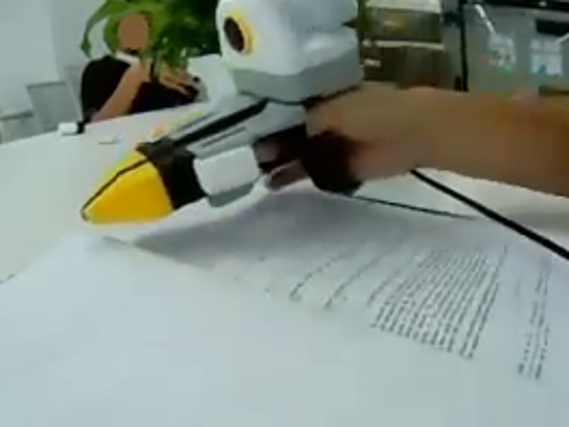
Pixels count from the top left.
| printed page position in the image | (436, 292) |
